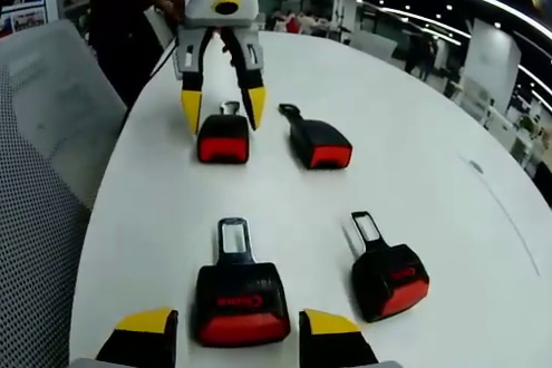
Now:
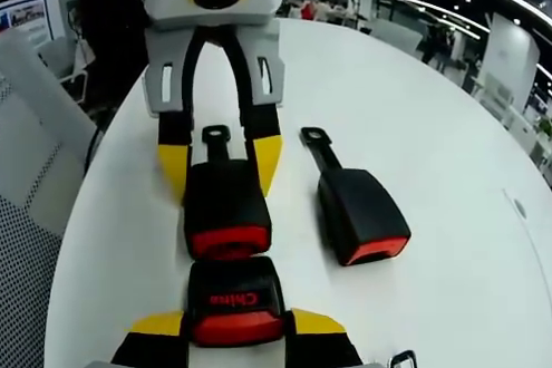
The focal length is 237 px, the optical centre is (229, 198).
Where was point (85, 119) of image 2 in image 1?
[117, 96]
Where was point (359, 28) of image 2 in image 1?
[342, 40]
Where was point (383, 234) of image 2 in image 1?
[331, 143]
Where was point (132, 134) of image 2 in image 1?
[154, 108]
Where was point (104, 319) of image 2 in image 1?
[145, 203]
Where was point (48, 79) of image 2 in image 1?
[93, 62]
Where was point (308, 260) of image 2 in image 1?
[285, 167]
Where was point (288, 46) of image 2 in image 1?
[270, 50]
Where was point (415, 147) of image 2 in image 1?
[370, 119]
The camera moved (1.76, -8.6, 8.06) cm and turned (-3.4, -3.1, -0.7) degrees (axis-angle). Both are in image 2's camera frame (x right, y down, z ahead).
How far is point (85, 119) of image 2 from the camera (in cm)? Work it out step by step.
Match in image 1: (117, 96)
Lens distortion: too large to triangulate
Depth by eye: about 23.6 cm
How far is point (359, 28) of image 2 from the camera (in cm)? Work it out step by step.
Match in image 1: (342, 40)
Lens distortion: too large to triangulate
Depth by eye: about 356.7 cm
